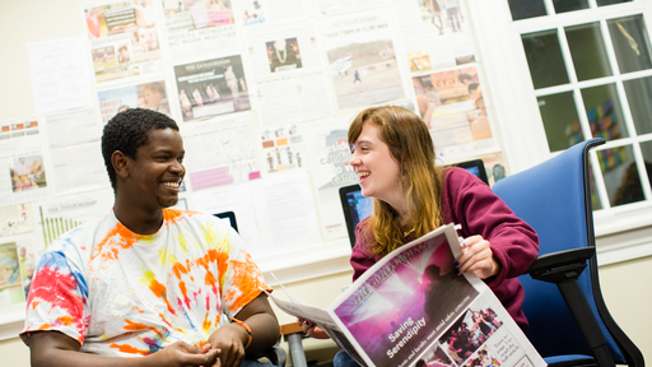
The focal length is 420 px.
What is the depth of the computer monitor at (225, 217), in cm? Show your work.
Edges: (213, 214), (238, 232)
Actual size ≈ 12.8 cm
Size in pixels = √((238 − 213)² + (232 − 214)²) = 31 px
Depth = focal length × actual size ÷ size in pixels = 420 × 12.8 ÷ 31 = 173.4 cm
